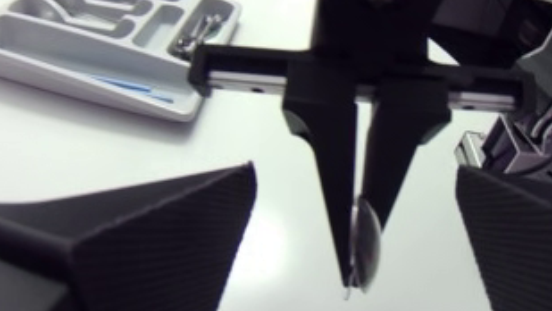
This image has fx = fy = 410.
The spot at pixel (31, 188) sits 37 cm from the camera.
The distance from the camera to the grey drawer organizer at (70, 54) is 50 cm.
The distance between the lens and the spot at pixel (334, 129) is 16 cm.
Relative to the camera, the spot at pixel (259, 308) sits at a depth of 33 cm.
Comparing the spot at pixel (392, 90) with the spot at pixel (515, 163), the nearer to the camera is the spot at pixel (392, 90).
